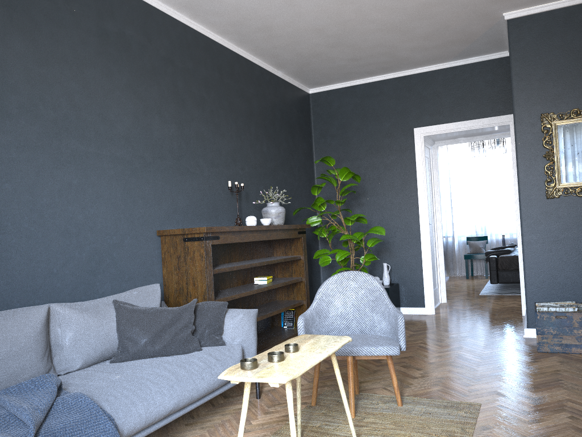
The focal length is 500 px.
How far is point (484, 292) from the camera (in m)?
7.68

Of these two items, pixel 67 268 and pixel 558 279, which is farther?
pixel 558 279

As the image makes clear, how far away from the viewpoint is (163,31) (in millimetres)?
4095

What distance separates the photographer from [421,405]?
3.03 m

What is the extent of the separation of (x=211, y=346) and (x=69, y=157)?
148cm

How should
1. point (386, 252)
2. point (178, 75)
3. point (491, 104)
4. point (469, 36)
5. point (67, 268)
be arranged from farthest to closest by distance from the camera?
1. point (386, 252)
2. point (491, 104)
3. point (469, 36)
4. point (178, 75)
5. point (67, 268)

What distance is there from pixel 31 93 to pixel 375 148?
4.33 metres

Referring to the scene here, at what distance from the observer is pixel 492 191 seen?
10.0m

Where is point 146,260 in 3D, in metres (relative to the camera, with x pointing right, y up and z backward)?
(-1.08, -0.25, -3.75)

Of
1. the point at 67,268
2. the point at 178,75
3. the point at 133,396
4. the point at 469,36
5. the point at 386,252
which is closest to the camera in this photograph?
the point at 133,396

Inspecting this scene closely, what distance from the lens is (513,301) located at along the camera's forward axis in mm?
6688

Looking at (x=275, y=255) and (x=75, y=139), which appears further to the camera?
(x=275, y=255)

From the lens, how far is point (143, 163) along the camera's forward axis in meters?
3.78

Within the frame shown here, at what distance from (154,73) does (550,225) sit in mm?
3673

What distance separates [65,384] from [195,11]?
3.15 m

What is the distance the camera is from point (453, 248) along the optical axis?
1039cm

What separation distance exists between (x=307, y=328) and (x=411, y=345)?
1815 mm

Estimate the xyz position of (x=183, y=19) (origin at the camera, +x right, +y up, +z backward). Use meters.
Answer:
(-0.92, 1.78, -4.33)

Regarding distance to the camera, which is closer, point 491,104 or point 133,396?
point 133,396

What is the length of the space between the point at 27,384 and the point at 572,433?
101 inches

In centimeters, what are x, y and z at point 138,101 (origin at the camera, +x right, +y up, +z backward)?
(-114, 94, -378)

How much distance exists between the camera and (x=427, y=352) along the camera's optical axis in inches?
170

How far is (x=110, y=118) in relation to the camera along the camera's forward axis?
3.51m
